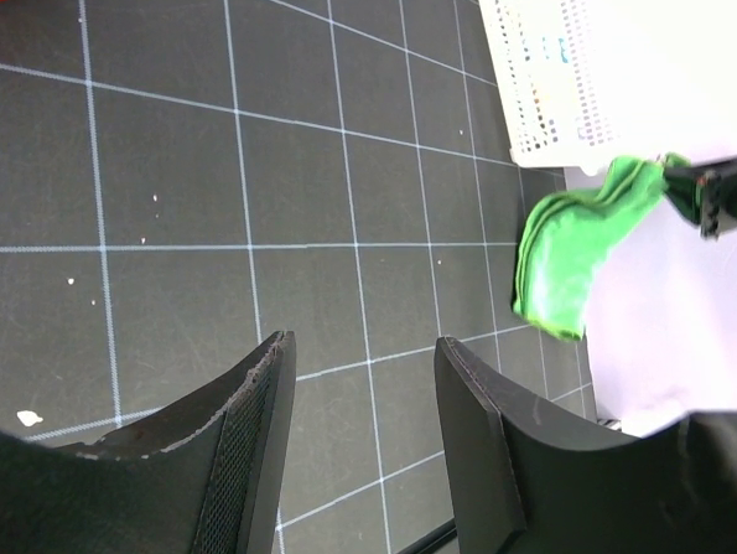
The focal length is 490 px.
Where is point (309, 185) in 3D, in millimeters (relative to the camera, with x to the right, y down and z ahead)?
(-52, -80, 425)

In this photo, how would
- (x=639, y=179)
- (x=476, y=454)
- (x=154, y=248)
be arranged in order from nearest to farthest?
(x=476, y=454)
(x=154, y=248)
(x=639, y=179)

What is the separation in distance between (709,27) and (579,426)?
83.6cm

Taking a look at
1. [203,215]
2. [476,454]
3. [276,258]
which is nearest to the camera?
[476,454]

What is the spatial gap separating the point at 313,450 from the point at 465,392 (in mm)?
328

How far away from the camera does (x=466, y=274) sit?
0.56 m

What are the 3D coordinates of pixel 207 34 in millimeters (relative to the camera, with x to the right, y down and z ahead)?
(-124, -187, 376)

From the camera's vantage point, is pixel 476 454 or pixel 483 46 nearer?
pixel 476 454

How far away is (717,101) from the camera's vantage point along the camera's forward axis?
0.67 meters

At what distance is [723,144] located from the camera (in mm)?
673

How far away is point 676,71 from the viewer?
70.6 centimetres

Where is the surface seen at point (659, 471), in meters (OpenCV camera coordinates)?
(0.024, 0.016, 0.039)

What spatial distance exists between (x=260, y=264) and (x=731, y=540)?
37.0 centimetres

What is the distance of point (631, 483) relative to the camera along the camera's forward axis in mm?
44

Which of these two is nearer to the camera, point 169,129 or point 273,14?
point 169,129

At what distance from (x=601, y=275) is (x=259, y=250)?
630 mm

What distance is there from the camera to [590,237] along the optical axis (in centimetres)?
62.5

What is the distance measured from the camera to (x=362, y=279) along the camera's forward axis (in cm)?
45.4

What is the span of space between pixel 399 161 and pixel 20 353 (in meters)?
0.36

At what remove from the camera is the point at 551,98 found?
680mm

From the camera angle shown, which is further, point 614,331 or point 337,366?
point 614,331

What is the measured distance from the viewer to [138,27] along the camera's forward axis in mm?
341

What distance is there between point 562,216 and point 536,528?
615 mm
